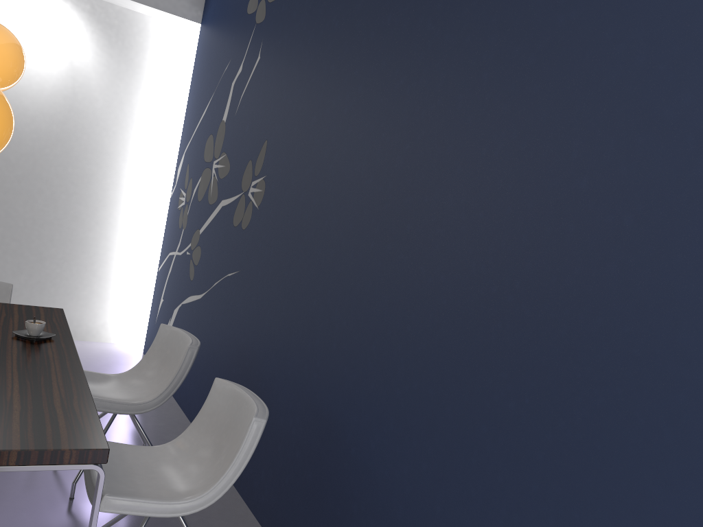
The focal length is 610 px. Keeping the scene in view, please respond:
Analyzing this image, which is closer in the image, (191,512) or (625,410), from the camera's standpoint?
(625,410)

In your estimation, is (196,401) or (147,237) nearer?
(196,401)

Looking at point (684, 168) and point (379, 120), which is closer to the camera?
point (684, 168)

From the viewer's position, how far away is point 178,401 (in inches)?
183

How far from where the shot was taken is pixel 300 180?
3258 millimetres

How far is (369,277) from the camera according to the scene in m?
2.52

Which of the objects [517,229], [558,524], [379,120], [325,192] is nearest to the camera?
[558,524]

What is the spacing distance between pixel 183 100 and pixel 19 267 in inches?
87.2

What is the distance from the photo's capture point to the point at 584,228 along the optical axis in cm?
162

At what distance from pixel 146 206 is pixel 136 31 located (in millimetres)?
1667

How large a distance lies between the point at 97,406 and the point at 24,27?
3997 mm

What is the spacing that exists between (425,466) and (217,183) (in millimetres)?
3107

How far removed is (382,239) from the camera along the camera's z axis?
8.10 ft

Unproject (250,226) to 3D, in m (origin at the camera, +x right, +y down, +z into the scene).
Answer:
(-0.63, -0.23, 3.82)

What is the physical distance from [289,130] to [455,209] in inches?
65.8

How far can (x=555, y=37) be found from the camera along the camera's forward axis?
5.92 feet

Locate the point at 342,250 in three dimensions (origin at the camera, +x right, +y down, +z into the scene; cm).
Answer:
(-4, -6, 274)

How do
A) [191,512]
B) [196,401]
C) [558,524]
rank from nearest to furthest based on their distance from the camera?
[558,524] → [191,512] → [196,401]

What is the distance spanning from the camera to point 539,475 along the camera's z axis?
1.63 m

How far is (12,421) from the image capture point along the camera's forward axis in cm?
186

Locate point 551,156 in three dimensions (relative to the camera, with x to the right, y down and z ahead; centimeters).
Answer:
(58, -31, 175)

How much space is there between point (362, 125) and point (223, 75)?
2513 mm

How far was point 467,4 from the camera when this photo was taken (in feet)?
7.21
